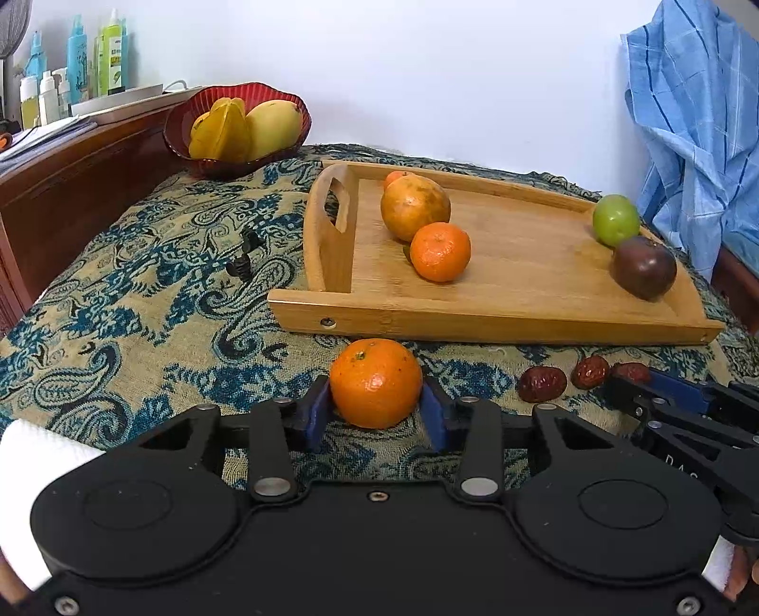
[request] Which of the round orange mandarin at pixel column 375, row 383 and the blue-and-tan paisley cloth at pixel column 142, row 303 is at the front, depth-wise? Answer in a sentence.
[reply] Of the blue-and-tan paisley cloth at pixel column 142, row 303 and the round orange mandarin at pixel column 375, row 383, the one nearer the lens is the round orange mandarin.
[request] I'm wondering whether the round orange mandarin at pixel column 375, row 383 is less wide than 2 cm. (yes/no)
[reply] no
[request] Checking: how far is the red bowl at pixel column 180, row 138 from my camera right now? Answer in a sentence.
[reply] The depth at the red bowl at pixel column 180, row 138 is 39.8 cm.
